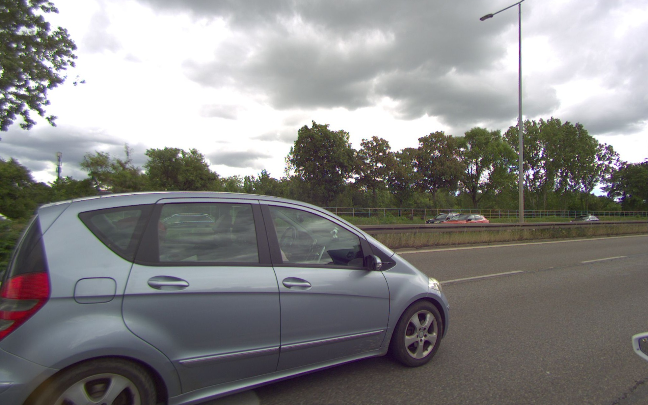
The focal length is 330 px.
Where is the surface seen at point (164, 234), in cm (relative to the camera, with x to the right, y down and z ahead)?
(-115, 20, 236)

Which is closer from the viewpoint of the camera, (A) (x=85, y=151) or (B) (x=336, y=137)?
(A) (x=85, y=151)

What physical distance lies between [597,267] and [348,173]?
119ft

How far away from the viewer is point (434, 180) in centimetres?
4513

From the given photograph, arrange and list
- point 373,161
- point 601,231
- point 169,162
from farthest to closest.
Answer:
point 373,161, point 169,162, point 601,231

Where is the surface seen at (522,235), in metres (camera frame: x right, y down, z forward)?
(8.94, 1.34, 15.13)

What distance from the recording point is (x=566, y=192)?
61.2 metres

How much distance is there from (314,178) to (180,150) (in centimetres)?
1666

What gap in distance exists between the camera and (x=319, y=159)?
36952 mm

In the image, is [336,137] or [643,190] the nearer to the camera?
[336,137]

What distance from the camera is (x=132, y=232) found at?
2.04 metres

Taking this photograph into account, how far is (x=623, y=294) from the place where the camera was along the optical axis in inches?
231

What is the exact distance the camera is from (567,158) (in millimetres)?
58394

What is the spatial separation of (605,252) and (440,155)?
111 ft

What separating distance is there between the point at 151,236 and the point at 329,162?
34568mm

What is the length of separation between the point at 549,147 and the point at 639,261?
59374mm

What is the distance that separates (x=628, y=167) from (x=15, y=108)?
10353cm

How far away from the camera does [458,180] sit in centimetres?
5241

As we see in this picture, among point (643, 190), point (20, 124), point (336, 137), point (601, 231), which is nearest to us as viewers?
point (601, 231)

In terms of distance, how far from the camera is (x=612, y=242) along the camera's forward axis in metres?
14.2

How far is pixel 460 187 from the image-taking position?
53.2 m

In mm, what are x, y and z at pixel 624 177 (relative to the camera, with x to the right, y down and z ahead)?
(67705, -5925, 75455)

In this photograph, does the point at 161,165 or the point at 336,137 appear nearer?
the point at 161,165
